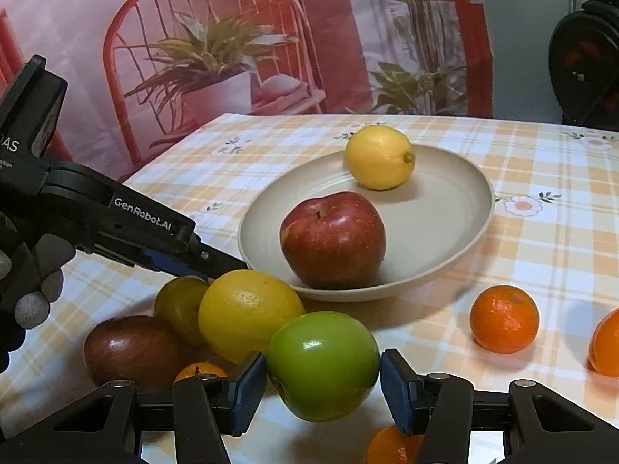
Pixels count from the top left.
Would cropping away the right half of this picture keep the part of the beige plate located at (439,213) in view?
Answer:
no
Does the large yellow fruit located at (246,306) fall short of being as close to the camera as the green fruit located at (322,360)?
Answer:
yes
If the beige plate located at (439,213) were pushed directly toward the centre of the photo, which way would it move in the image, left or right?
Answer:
left
